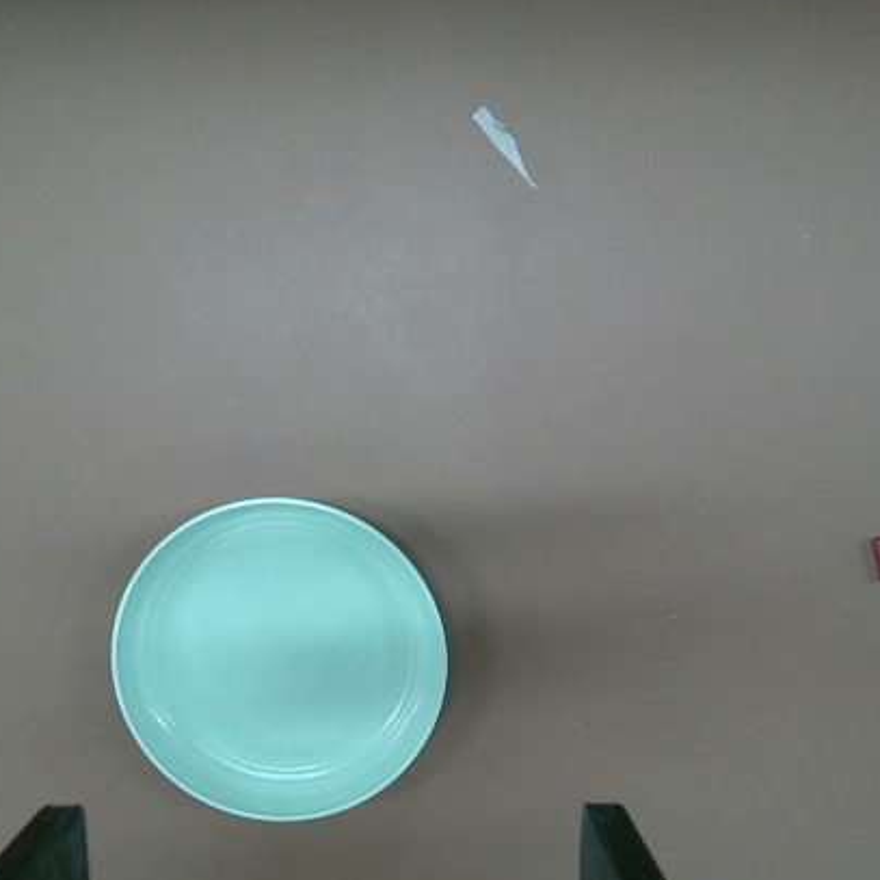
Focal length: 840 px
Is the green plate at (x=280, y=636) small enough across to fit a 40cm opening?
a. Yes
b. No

a

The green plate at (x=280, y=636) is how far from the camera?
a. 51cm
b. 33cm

a

